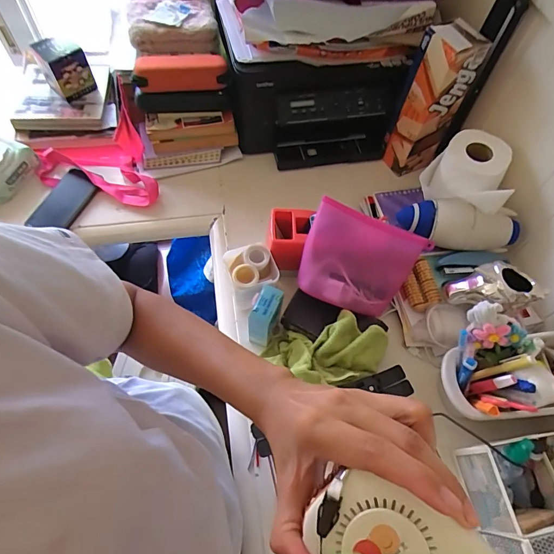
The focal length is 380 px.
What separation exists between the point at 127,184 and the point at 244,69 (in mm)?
324

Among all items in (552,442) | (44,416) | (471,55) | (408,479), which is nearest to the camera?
(408,479)

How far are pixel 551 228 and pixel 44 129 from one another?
96.9 centimetres

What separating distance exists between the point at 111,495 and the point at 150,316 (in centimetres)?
15.8

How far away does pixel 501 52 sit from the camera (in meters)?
0.646

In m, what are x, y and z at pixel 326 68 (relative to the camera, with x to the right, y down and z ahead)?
(0.095, -0.399, 0.713)

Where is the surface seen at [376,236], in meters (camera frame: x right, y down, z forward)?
(0.156, -0.064, 0.591)

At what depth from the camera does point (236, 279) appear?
580mm

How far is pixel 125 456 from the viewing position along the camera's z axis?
252 millimetres

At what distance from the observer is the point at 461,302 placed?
59.4 cm

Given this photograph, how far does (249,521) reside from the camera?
512 mm

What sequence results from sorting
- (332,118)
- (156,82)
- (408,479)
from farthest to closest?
(332,118)
(156,82)
(408,479)

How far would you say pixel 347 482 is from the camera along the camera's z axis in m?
0.215

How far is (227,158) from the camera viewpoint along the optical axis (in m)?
0.805

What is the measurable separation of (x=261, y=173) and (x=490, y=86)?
464 mm

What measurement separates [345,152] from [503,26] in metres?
0.338

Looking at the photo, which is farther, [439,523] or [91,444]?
[91,444]

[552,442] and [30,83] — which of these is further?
[30,83]

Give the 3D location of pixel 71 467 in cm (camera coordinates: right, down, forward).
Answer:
(-11.8, 10.9, 21.9)

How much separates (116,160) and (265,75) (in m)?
0.359

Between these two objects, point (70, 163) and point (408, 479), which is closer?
point (408, 479)

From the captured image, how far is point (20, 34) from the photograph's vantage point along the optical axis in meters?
0.943

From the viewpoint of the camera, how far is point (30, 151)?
29.36 inches
